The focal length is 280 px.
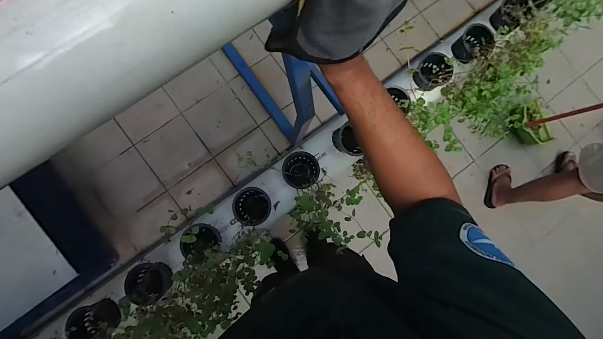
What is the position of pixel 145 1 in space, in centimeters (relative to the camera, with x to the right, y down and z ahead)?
(-10.4, -11.2, 18.4)

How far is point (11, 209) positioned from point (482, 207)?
2138 millimetres

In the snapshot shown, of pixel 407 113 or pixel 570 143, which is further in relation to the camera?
pixel 570 143

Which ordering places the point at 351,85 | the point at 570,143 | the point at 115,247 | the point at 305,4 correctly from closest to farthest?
the point at 305,4, the point at 351,85, the point at 115,247, the point at 570,143

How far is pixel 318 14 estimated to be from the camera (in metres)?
0.239

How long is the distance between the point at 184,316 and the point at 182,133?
1101 mm

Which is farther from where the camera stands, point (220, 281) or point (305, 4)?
point (220, 281)

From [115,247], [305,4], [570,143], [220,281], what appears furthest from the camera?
[570,143]

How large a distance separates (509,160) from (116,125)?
2085 mm

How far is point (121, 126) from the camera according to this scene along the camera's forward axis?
52.56 inches

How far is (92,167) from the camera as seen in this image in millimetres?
1305

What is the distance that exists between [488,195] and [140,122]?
74.92 inches

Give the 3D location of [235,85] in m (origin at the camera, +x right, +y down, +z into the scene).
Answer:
(-0.356, -0.453, 1.489)

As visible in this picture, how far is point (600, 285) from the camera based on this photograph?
1.508m

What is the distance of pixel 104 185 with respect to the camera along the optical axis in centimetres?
135.4

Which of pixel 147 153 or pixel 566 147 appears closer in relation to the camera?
pixel 147 153

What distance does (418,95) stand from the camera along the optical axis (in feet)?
2.068

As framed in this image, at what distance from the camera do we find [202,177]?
148.7cm

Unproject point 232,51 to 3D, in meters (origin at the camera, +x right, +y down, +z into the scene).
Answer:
(-0.360, -0.615, 1.440)

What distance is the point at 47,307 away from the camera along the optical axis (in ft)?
3.553

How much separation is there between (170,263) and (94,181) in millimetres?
1030

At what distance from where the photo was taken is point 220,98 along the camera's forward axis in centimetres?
147.7

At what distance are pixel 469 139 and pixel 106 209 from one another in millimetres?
1938
